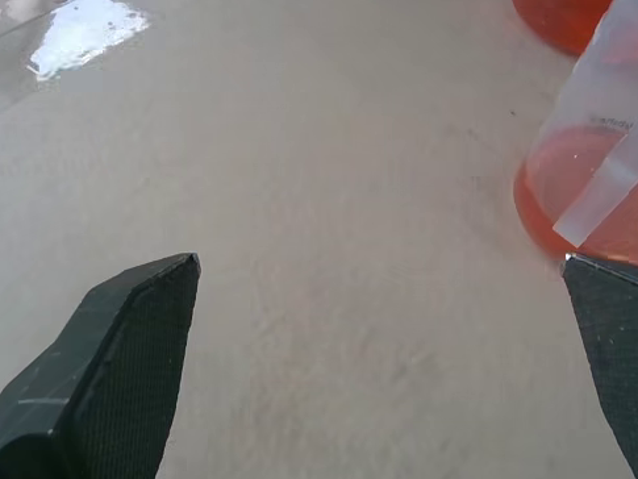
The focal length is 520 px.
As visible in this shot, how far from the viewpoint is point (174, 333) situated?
0.286 feet

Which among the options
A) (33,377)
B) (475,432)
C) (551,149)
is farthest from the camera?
(551,149)

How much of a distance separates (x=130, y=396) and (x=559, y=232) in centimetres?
14.3

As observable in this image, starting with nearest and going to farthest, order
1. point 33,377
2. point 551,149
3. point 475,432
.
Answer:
point 33,377, point 475,432, point 551,149

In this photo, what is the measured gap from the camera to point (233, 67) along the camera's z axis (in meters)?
0.21

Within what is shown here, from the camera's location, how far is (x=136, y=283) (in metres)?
0.08

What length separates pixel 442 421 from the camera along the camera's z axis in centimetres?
13.7

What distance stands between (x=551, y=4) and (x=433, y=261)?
145mm

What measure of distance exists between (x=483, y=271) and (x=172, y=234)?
9.9 centimetres

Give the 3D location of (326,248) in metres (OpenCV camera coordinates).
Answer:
(0.003, 0.003, 0.165)

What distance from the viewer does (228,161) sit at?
0.597ft

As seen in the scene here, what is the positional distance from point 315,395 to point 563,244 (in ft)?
0.32

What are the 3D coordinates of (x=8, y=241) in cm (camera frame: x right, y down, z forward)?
(-9.6, 0.1, 16.1)

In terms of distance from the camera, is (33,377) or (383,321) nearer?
(33,377)

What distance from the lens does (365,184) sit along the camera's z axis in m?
0.18

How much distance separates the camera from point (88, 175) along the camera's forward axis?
176mm

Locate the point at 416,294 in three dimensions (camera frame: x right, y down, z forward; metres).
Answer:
(0.030, 0.017, 0.158)

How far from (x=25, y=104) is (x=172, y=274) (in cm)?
14.8

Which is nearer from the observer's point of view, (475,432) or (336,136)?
(475,432)

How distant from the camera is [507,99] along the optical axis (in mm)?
208

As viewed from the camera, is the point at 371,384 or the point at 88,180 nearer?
the point at 371,384

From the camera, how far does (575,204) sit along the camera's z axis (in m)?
0.16

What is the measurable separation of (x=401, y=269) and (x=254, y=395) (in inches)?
2.34
